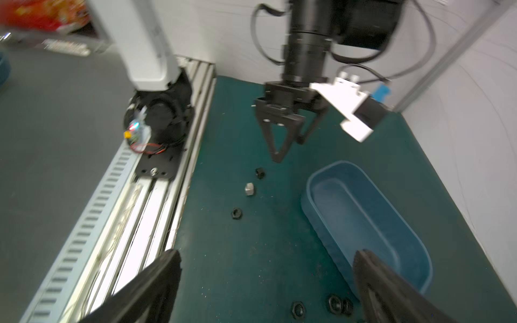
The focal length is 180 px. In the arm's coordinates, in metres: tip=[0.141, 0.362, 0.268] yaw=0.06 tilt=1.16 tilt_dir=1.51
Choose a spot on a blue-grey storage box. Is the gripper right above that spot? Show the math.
Blue-grey storage box: at (356, 221)
Going straight down, the gripper lands at: (221, 297)
Error right in the picture ≈ 0.291 m
Error up in the picture ≈ 0.142 m
Picture right, in the arm's axes = (cos(yaw), sin(yaw)) = (cos(0.06), sin(0.06)) = (0.998, 0.060)
Picture up, in the arm's axes = (-sin(yaw), cos(yaw)) = (-0.060, 0.998)
Move = error right × picture right + error up × picture up = 0.291 × (0.998, 0.060) + 0.142 × (-0.060, 0.998) = (0.282, 0.159) m
New position = tip + move = (0.141, 0.362) + (0.282, 0.159) = (0.423, 0.521) m
Distance to move = √(0.282² + 0.159²) = 0.324 m
Lined up (within 0.02 m)? 0.324 ≥ 0.02, so no
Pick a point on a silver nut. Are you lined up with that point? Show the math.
Silver nut: at (250, 187)
Going straight down, the gripper lands at: (221, 297)
Error right in the picture ≈ 0.035 m
Error up in the picture ≈ 0.183 m
Picture right, in the arm's axes = (cos(yaw), sin(yaw)) = (cos(0.06), sin(0.06)) = (0.998, 0.060)
Picture up, in the arm's axes = (-sin(yaw), cos(yaw)) = (-0.060, 0.998)
Move = error right × picture right + error up × picture up = 0.035 × (0.998, 0.060) + 0.183 × (-0.060, 0.998) = (0.024, 0.185) m
New position = tip + move = (0.141, 0.362) + (0.024, 0.185) = (0.165, 0.547) m
Distance to move = √(0.024² + 0.185²) = 0.187 m
Lined up (within 0.02 m)? 0.187 ≥ 0.02, so no
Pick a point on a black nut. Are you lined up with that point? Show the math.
Black nut: at (237, 212)
Going straight down, the gripper lands at: (221, 297)
Error right in the picture ≈ 0.014 m
Error up in the picture ≈ 0.132 m
Picture right, in the arm's axes = (cos(yaw), sin(yaw)) = (cos(0.06), sin(0.06)) = (0.998, 0.060)
Picture up, in the arm's axes = (-sin(yaw), cos(yaw)) = (-0.060, 0.998)
Move = error right × picture right + error up × picture up = 0.014 × (0.998, 0.060) + 0.132 × (-0.060, 0.998) = (0.006, 0.133) m
New position = tip + move = (0.141, 0.362) + (0.006, 0.133) = (0.147, 0.495) m
Distance to move = √(0.006² + 0.133²) = 0.133 m
Lined up (within 0.02 m)? 0.133 ≥ 0.02, so no
